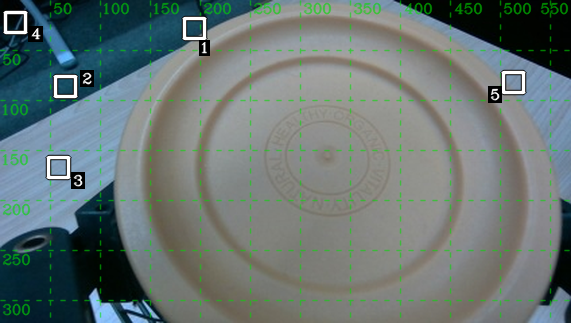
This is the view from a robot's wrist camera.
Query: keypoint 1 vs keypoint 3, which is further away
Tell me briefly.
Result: keypoint 1
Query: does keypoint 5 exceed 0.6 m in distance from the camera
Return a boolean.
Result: false
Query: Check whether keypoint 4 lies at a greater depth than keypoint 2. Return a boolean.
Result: true
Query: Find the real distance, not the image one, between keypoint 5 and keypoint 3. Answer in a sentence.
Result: It comes to 0.55 m.
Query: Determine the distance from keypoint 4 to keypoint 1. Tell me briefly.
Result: About 1.01 m.
